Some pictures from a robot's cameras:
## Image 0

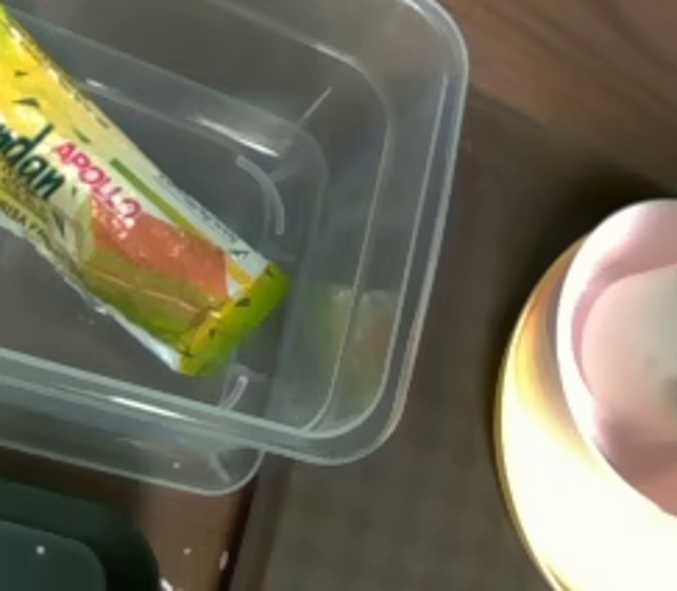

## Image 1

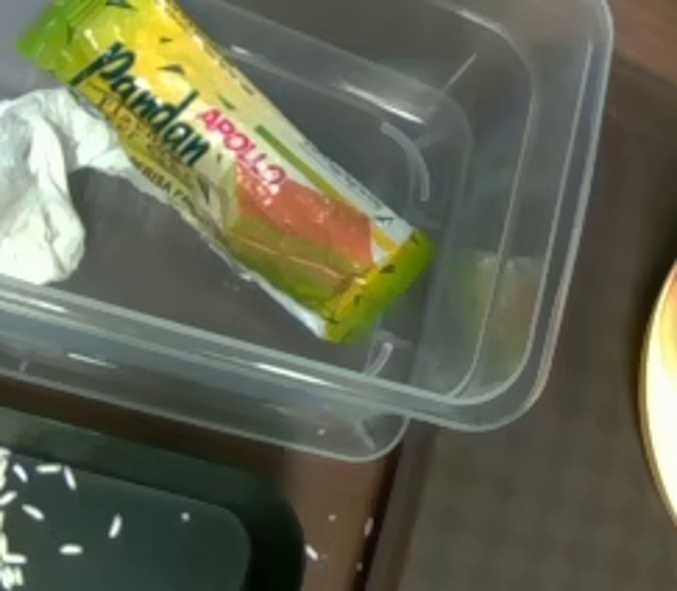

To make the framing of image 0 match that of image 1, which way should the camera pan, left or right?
left

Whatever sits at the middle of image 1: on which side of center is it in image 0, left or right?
left

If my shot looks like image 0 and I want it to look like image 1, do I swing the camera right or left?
left

